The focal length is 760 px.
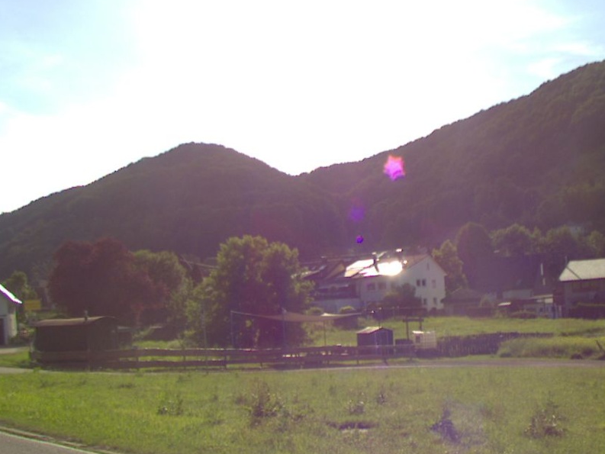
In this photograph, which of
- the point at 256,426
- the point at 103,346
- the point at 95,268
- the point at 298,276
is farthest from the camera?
the point at 95,268

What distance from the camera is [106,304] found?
7275 centimetres

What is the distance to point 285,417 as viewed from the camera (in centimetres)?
1195

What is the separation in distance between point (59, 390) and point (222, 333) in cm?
3822

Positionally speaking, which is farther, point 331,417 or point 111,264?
point 111,264

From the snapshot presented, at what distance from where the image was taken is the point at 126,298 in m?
74.4

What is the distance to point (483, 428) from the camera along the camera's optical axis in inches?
432

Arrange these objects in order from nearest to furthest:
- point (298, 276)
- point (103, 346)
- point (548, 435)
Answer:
1. point (548, 435)
2. point (103, 346)
3. point (298, 276)

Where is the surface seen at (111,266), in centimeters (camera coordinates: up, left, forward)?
(-384, 1826, 7502)

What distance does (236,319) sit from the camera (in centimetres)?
5660

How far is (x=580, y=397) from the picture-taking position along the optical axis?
57.0ft

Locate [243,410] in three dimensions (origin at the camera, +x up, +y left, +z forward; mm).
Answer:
(-3035, 977, 12798)

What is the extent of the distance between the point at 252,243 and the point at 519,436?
52586 mm

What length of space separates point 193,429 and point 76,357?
21.8m

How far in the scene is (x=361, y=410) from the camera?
12.6 m

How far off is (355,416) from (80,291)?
64536 mm

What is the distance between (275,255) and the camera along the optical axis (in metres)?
59.6

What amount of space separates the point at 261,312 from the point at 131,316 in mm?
22351

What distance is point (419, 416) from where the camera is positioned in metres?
12.1

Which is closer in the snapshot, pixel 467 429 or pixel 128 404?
pixel 467 429

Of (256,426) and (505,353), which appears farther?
(505,353)

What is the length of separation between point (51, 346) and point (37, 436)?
25.0m

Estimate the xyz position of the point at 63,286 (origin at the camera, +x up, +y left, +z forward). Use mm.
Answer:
(-5541, 22169, 73150)
